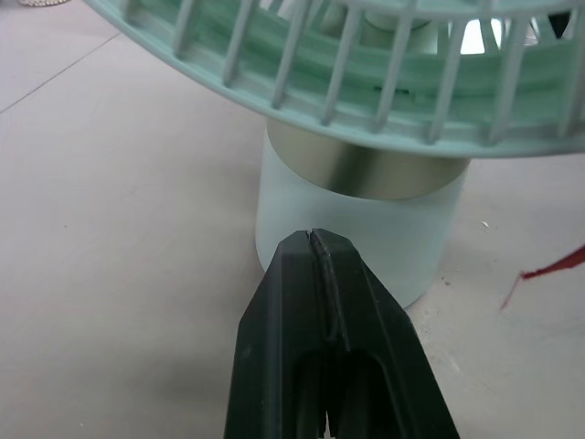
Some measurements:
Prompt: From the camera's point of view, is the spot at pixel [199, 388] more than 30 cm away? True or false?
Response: false

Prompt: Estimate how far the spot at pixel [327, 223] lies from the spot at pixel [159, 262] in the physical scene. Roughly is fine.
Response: approximately 8 cm

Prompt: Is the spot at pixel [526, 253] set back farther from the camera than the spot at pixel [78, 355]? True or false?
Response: true

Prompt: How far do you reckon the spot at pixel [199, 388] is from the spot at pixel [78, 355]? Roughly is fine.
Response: approximately 4 cm

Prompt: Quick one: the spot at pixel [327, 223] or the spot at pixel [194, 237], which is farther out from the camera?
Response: the spot at pixel [194, 237]

